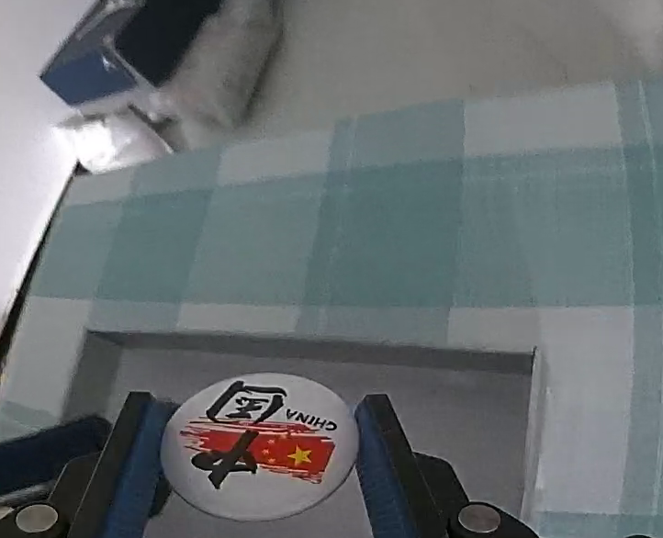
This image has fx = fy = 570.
- farthest of the spot at pixel (296, 313) and the spot at pixel (409, 414): spot at pixel (296, 313)
- which farther the spot at pixel (407, 364) vs the spot at pixel (107, 178): spot at pixel (107, 178)
- distance camera to the spot at pixel (562, 158) (centimeters): 23.0
- distance camera to the spot at pixel (42, 449) (centimeters): 17.0
